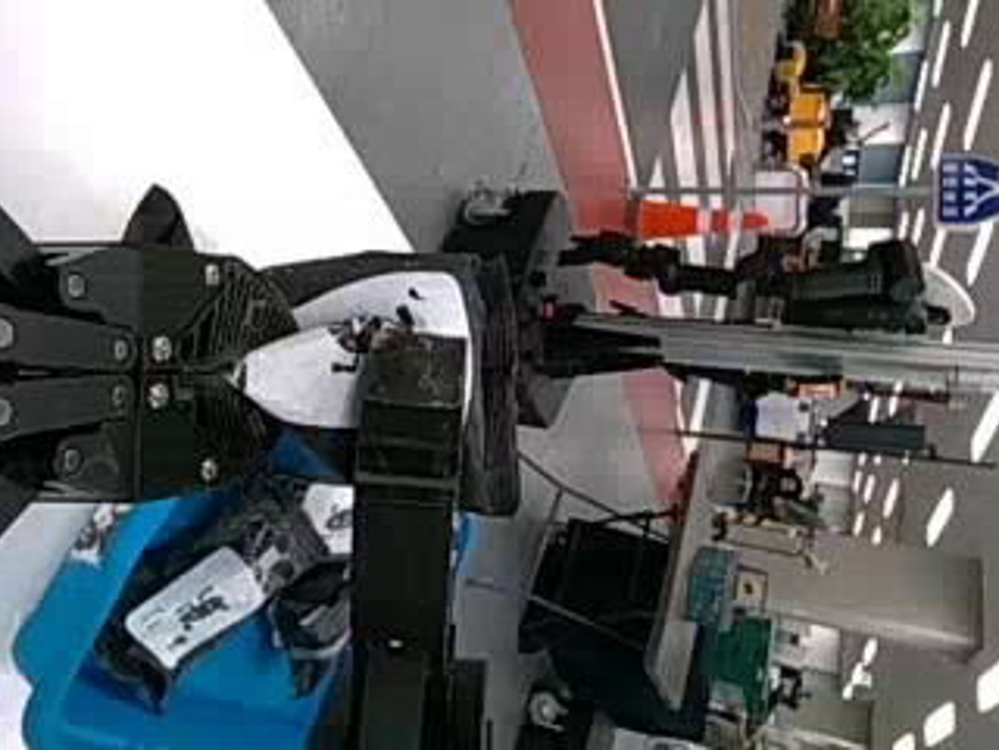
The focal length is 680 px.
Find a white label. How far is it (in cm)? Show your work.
Pixel: (213, 598)
Edge pixels: (178, 582), (216, 636)
Size in the image = sqrt((216 - 178)^2 + (636 - 582)^2) = 66 px
True size: about 3.8 cm
Distance from the camera = focal length * true size / size in the image = 680 * 3.8 / 66 = 39.2 cm
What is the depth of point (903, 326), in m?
1.660
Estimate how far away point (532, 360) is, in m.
1.933
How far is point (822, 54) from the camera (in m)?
9.825
